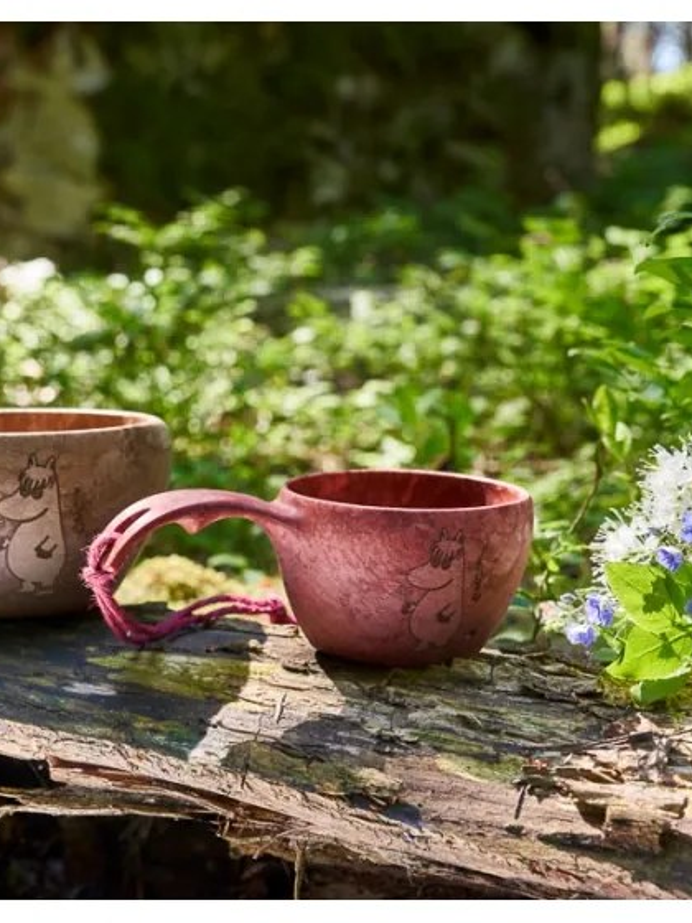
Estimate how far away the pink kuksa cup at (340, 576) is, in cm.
59.6
